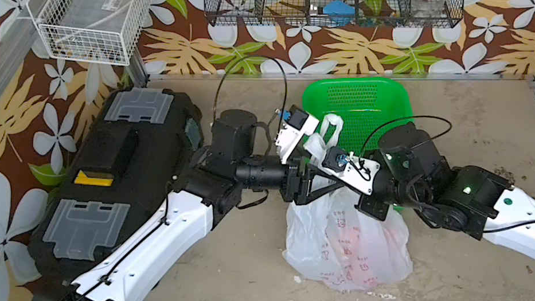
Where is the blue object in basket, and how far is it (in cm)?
(339, 11), 96.8 cm
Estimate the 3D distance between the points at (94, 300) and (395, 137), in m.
0.396
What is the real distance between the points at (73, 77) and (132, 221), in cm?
38.8
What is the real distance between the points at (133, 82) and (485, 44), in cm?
102.9
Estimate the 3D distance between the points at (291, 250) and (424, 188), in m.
0.293
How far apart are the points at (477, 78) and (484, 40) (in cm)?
12.9
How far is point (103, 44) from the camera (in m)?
0.790
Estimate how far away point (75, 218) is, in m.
0.756
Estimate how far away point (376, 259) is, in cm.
78.2
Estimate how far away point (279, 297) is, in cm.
84.7
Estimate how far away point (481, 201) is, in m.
0.516
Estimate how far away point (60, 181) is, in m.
0.871
